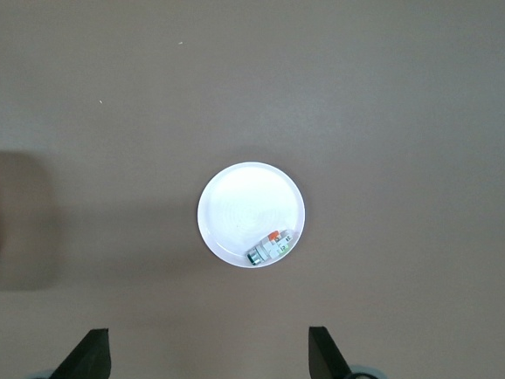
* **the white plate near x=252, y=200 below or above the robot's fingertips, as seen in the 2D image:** above
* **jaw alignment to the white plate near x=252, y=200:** right by 5.0 centimetres, up by 2.8 centimetres
